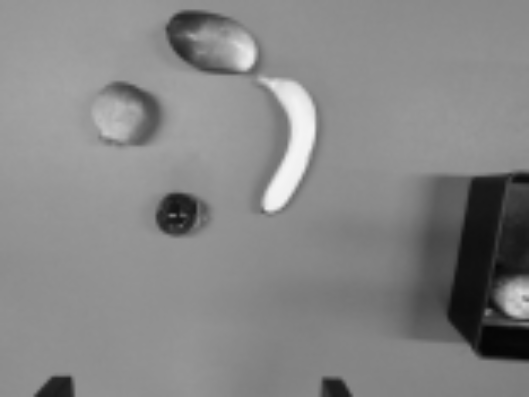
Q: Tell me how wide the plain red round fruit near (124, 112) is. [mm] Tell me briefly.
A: I'd put it at 81 millimeters.
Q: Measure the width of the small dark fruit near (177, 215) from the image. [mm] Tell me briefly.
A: About 67 millimeters, judging by the image.
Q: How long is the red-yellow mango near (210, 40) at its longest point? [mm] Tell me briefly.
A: close to 116 millimeters
